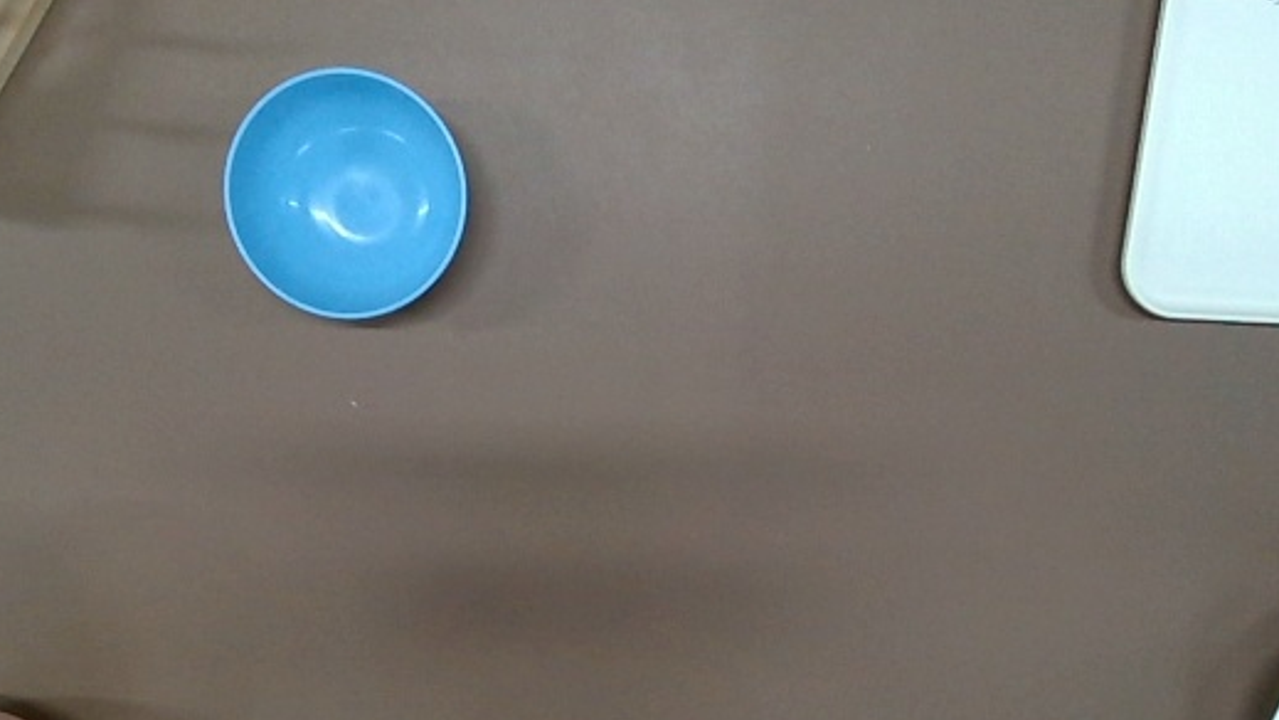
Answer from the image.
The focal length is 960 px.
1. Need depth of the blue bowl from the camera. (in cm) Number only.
55.7
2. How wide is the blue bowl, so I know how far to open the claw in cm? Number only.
13.5
